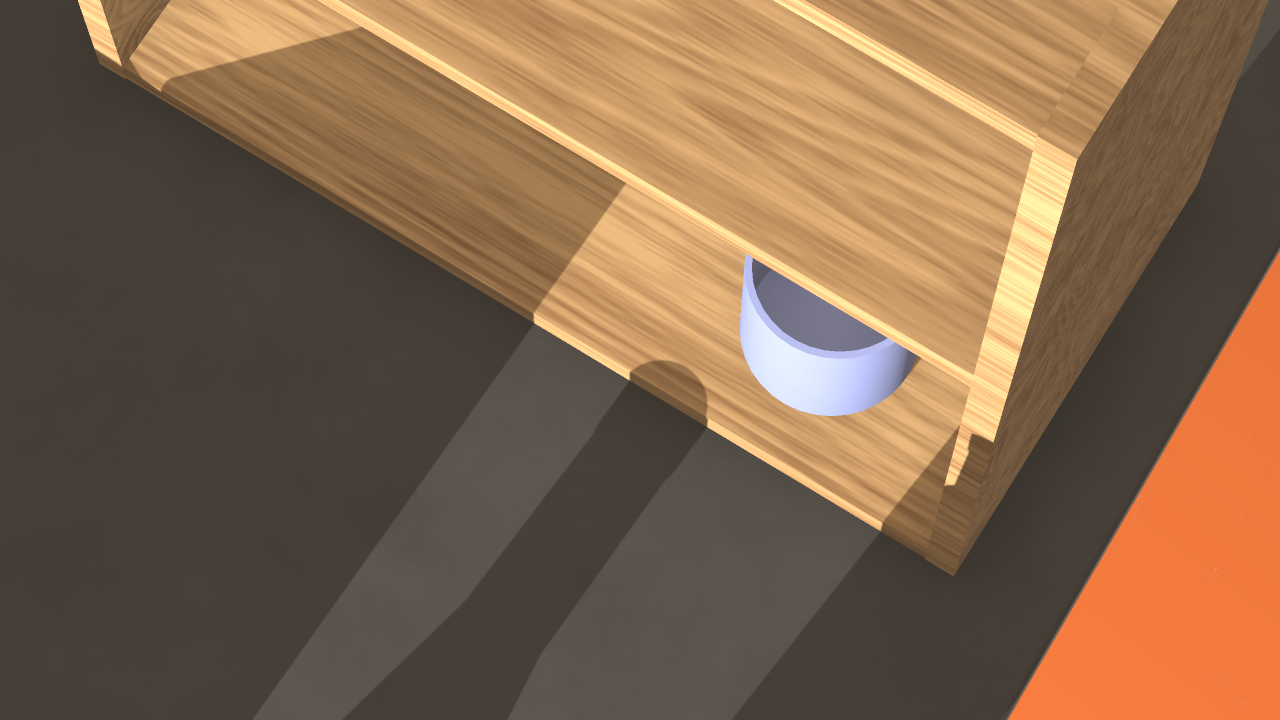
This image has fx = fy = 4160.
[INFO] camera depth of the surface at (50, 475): 1.72 m
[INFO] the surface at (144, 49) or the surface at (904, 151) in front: the surface at (904, 151)
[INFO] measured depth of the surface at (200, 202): 1.75 m
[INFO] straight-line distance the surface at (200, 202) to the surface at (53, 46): 0.10 m
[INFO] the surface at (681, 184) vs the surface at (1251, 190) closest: the surface at (681, 184)
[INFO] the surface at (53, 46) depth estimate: 1.77 m
